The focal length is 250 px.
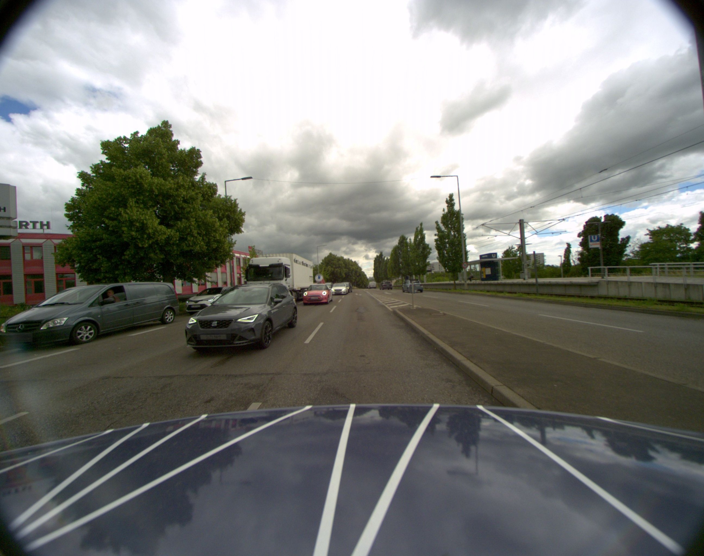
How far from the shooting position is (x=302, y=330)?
27.8ft

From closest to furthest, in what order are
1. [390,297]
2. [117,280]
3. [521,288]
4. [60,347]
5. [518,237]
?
[60,347]
[117,280]
[390,297]
[521,288]
[518,237]

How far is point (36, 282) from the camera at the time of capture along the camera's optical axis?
2475 cm

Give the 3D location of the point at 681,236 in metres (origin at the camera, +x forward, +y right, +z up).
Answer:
(51.86, 68.90, 9.19)

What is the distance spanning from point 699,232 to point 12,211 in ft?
210

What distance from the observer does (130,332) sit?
967cm

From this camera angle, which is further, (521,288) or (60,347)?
(521,288)

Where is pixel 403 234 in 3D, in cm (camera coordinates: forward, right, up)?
(4737, 966, 889)

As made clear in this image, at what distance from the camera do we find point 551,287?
20.5m

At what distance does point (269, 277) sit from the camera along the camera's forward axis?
17483 mm

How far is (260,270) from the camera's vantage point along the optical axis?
57.0 ft

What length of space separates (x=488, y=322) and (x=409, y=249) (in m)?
34.8

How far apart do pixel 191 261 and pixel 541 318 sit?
19310 mm

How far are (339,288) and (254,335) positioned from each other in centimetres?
2358

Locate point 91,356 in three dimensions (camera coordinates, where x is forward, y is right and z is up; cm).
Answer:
(624, -662, -191)

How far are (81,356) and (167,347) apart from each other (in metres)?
1.80

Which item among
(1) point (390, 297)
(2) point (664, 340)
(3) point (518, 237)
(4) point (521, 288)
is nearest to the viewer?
(2) point (664, 340)

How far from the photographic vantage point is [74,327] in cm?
708

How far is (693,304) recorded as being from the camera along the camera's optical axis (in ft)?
37.1

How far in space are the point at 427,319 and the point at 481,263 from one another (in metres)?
28.7

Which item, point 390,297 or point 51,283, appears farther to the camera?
point 51,283

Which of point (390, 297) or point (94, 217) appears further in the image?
point (390, 297)

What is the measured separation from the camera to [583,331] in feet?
22.8
